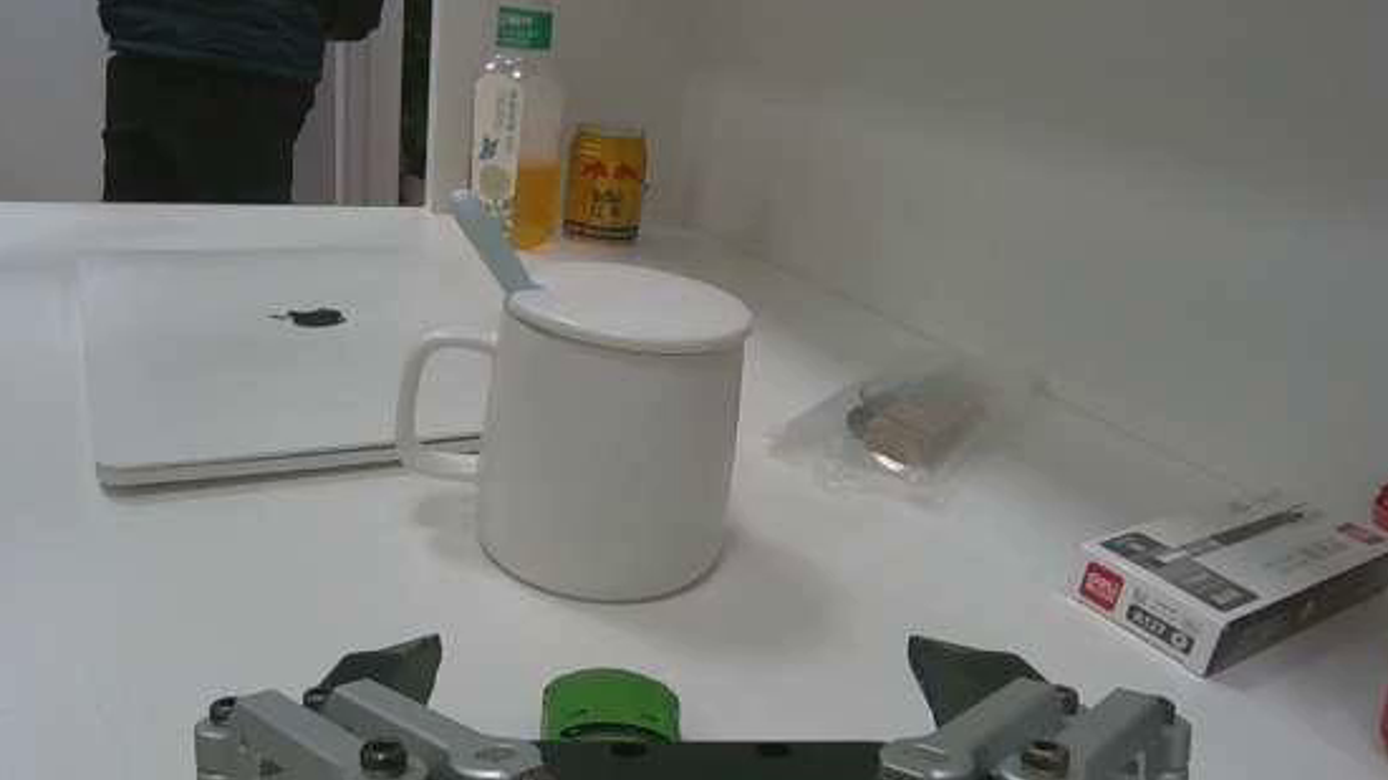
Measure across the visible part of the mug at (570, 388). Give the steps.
True size ≈ 11.4 cm
Endpoints: (546, 589), (586, 263)
Size in pixels = √((586 − 546)² + (589 − 263)²) = 328 px
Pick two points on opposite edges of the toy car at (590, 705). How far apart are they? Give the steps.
True size ≈ 3.5 cm
Endpoints: (543, 705), (680, 705)
Size in pixels = 680 − 543 = 137 px
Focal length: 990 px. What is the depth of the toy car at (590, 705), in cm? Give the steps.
Depth = focal length × true size ÷ size in pixels = 990 × 3.5 ÷ 137 = 25.3 cm
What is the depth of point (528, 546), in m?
0.331
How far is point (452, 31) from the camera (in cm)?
79.9
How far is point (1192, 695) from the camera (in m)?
0.325
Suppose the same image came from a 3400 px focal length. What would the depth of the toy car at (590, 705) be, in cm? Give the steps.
Depth = focal length × true size ÷ size in pixels = 3400 × 3.5 ÷ 137 = 86.9 cm
